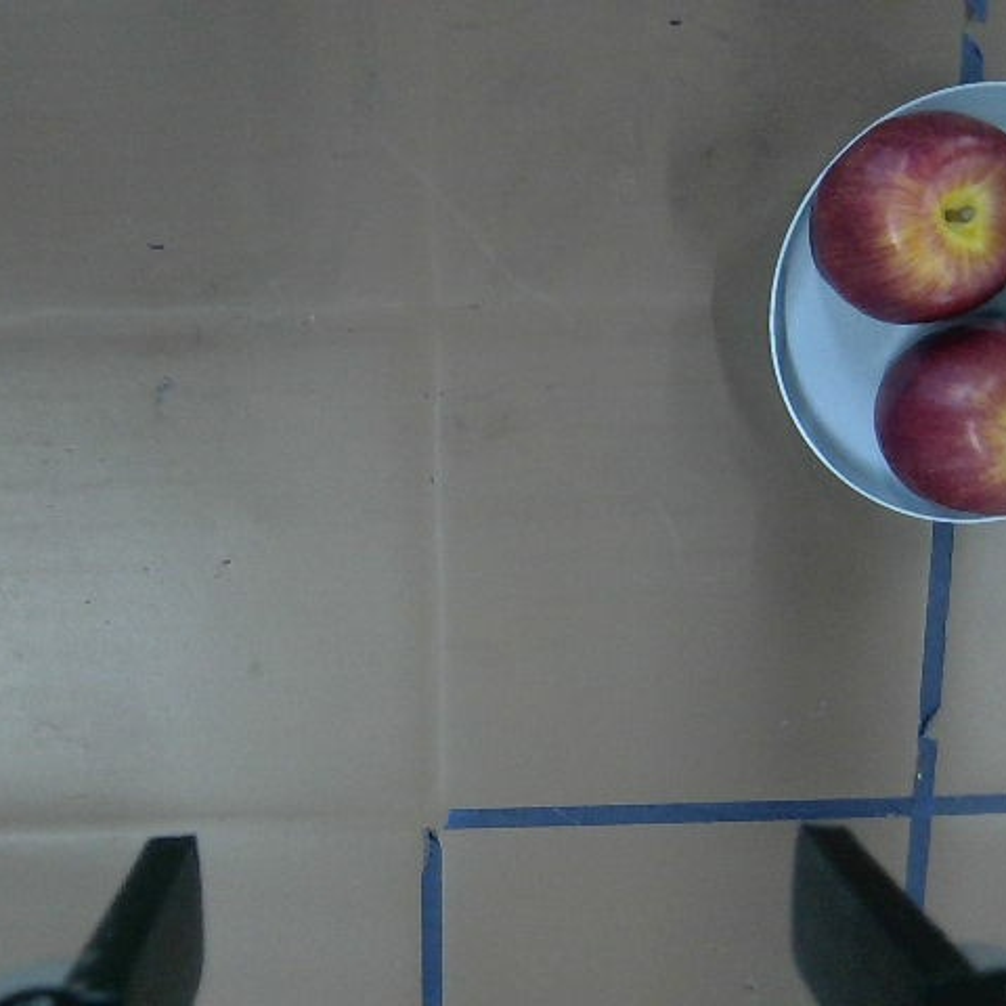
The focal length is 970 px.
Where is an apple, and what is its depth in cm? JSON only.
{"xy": [929, 208], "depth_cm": 35.2}
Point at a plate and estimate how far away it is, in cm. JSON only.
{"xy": [830, 351], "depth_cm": 42.1}
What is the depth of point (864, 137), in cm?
36.7
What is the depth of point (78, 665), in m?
0.448
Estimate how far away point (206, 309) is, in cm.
42.2
